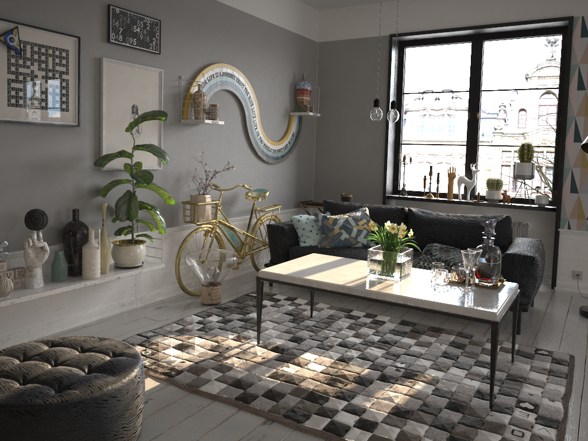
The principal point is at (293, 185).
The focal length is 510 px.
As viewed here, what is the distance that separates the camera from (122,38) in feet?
12.3

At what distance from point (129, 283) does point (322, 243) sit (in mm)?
1694

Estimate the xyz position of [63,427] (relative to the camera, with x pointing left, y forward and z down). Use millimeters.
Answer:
(835, 1841, 876)

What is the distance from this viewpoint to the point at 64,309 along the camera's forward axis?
3.50 metres

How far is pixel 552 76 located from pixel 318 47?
31.2 metres

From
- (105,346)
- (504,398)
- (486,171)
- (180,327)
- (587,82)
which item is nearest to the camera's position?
(105,346)

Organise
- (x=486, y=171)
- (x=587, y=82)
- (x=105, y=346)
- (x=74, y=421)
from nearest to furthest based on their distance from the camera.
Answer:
1. (x=74, y=421)
2. (x=105, y=346)
3. (x=587, y=82)
4. (x=486, y=171)

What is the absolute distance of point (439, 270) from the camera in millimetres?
3046

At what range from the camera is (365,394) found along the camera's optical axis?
8.65 ft

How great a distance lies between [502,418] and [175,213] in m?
2.92

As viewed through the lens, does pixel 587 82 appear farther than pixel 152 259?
Yes

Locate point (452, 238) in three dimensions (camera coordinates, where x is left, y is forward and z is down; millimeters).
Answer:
(-1356, 4353, 452)

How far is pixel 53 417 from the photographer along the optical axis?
1826 mm

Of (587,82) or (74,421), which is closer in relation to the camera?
(74,421)

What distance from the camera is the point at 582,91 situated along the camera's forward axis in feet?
15.8

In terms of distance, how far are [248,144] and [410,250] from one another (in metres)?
2.49

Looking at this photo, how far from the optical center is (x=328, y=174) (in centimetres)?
626

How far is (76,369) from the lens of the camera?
6.89 feet

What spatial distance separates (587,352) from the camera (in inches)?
132

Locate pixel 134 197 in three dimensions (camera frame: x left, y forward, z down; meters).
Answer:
(1.12, 3.58, 0.08)

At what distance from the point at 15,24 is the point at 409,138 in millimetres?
35942

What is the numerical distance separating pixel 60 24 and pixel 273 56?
251 centimetres

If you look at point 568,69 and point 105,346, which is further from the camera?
point 568,69
